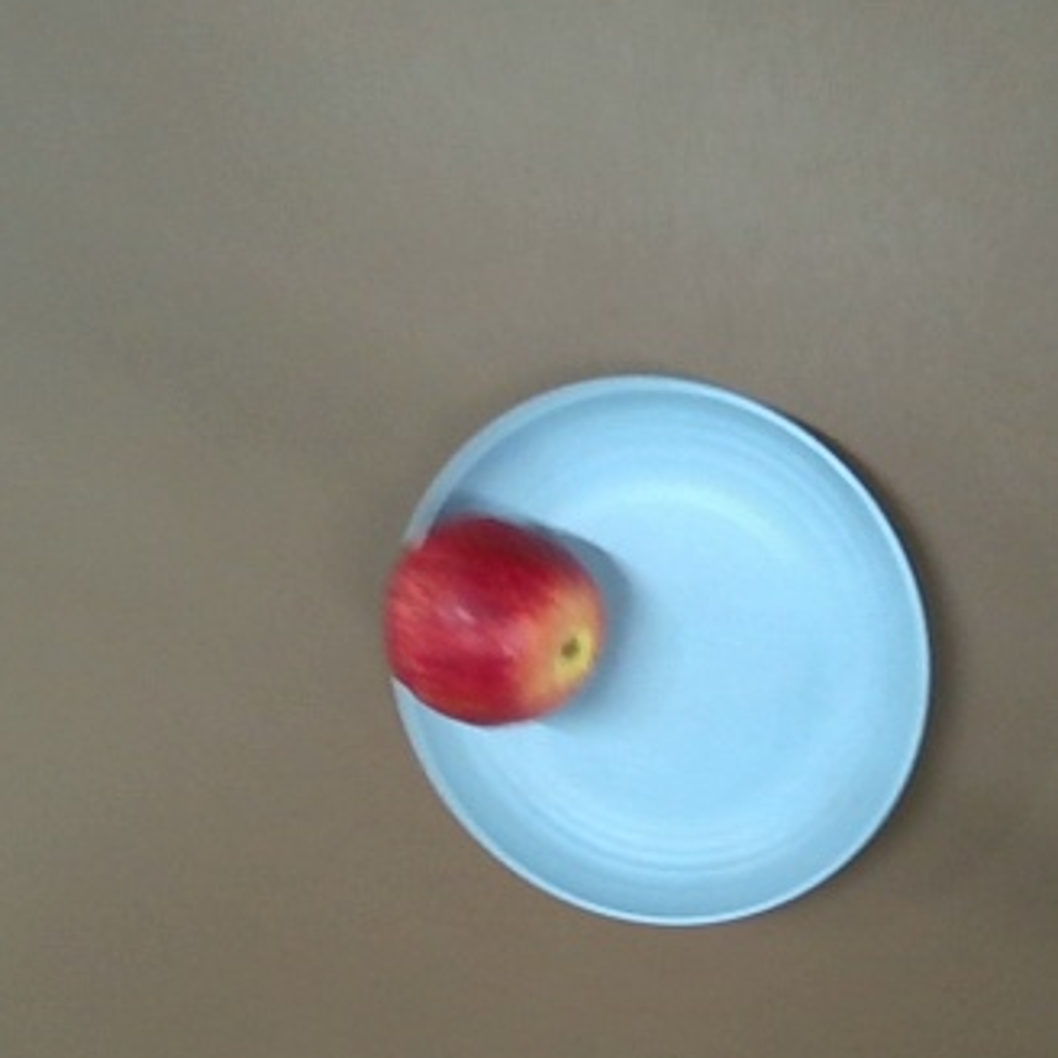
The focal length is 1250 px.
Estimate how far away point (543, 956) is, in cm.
52.2
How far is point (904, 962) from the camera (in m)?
0.472
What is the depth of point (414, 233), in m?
0.460
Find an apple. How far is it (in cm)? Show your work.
Location: (491, 620)
Edges: (385, 620), (604, 620)
Size in the image = 604 - 385 = 219 px
True size: about 7.5 cm
Distance = focal length * true size / size in the image = 1250 * 7.5 / 219 = 42.8 cm
